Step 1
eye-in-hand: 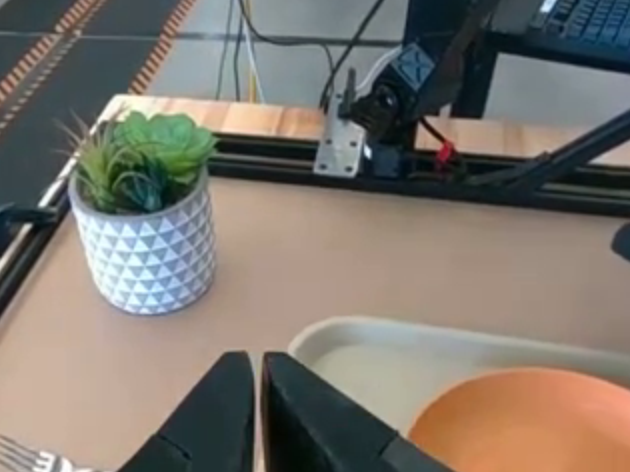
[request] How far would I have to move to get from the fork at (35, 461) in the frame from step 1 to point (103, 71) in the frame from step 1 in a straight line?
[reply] approximately 2.77 m
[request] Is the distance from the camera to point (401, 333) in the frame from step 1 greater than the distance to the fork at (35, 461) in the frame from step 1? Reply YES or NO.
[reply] YES
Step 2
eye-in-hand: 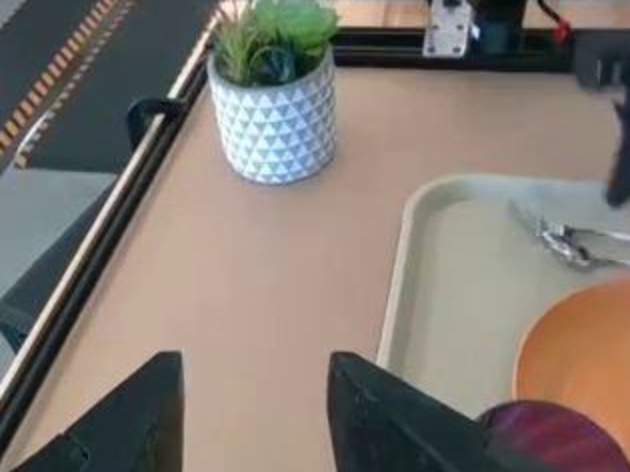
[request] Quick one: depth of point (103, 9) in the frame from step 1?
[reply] approximately 3.52 m
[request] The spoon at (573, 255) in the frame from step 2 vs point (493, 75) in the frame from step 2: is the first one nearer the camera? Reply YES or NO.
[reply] YES
